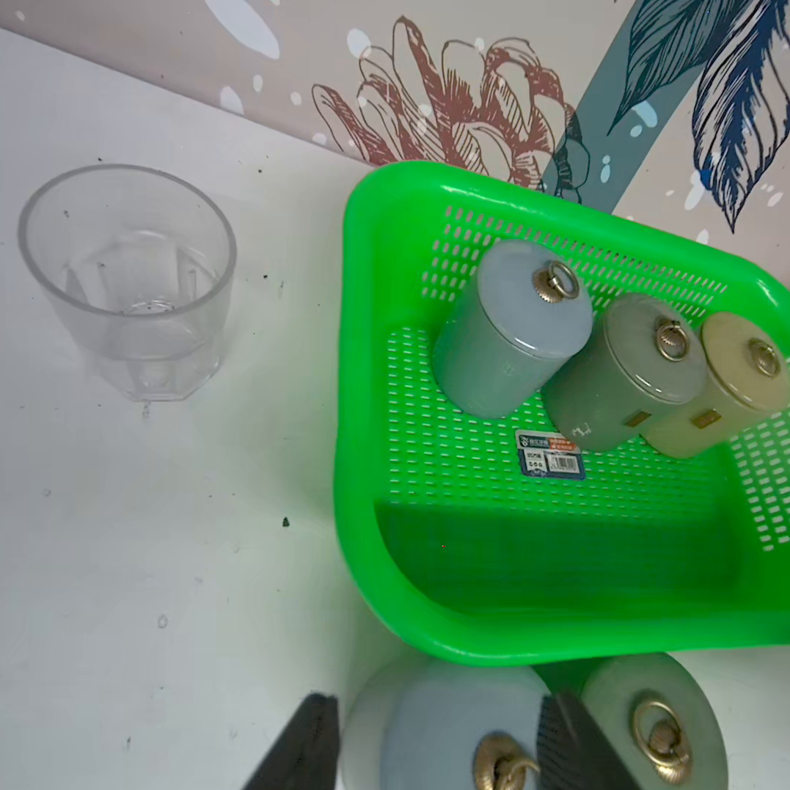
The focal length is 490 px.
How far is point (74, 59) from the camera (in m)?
0.354
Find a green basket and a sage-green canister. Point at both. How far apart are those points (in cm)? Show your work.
Green basket: at (741, 545), depth ≈ 38.5 cm
Sage-green canister: at (634, 374), depth ≈ 29.0 cm
Offset in the image plane ≈ 16.7 cm
Depth offset = 38.5 - 29.0 = 9.5 cm
Straight-line distance = sqrt(offset in the image plane^2 + depth offset^2) = sqrt(16.7^2 + 9.5^2) = 19.2 cm
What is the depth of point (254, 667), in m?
0.244
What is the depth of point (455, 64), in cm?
38.7
